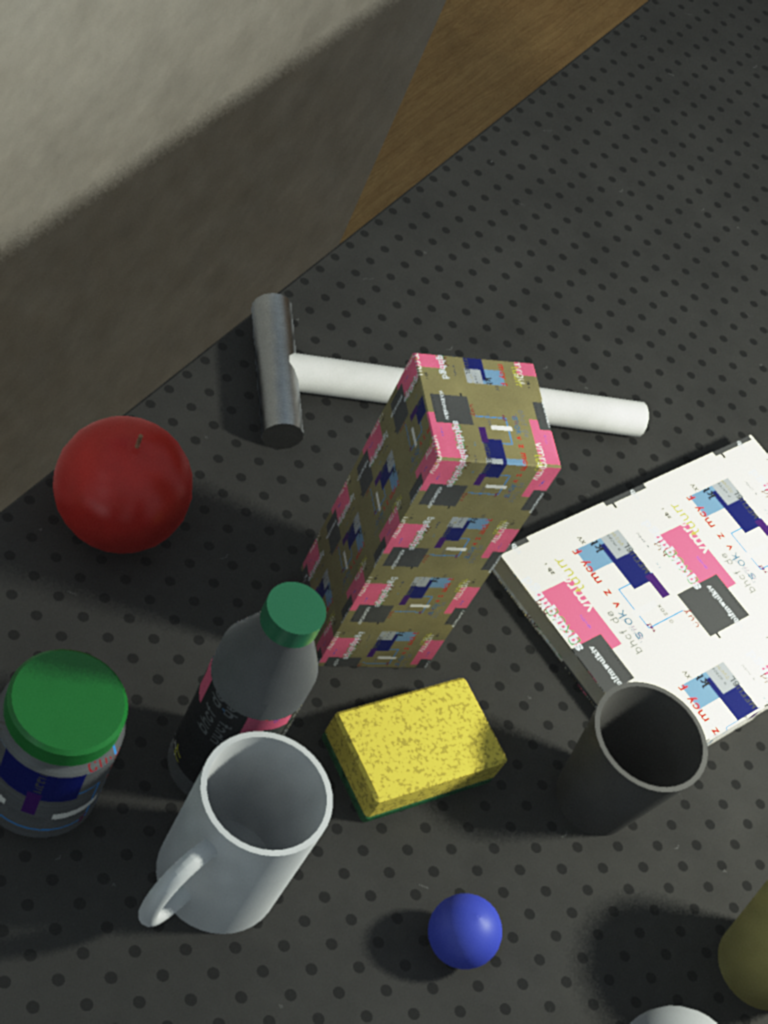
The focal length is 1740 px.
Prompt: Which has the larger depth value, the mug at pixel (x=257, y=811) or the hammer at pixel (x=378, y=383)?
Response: the hammer

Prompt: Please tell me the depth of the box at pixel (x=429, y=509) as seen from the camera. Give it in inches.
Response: Roughly 35.6 inches.

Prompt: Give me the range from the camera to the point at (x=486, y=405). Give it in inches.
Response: About 35.5 inches from the camera.

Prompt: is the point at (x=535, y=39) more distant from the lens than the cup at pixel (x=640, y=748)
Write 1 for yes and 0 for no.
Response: 1

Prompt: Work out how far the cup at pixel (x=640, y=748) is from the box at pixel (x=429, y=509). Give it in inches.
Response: Just about 8.9 inches.

